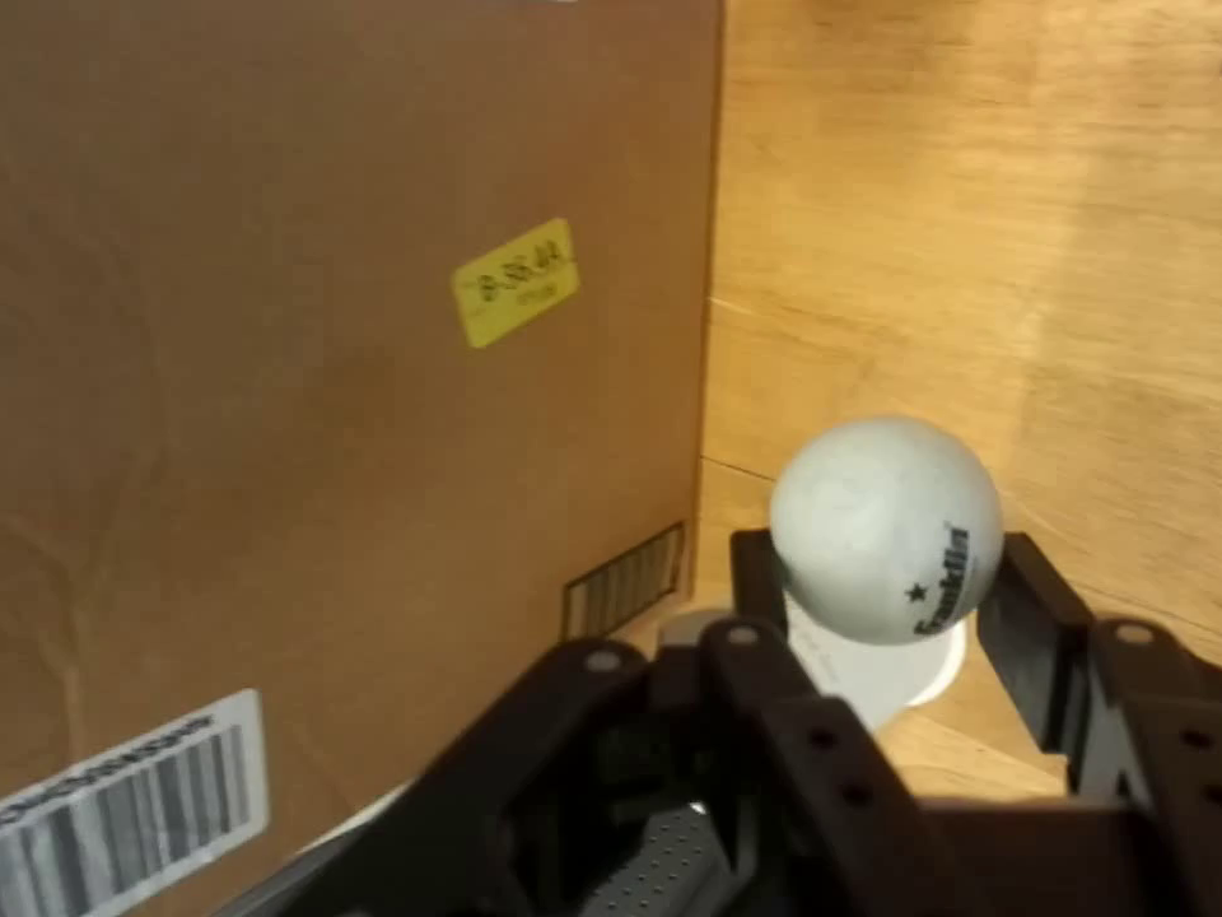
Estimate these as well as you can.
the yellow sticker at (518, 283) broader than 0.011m yes
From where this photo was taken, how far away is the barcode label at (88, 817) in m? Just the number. 0.226
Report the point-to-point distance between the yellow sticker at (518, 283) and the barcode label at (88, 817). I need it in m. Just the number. 0.179
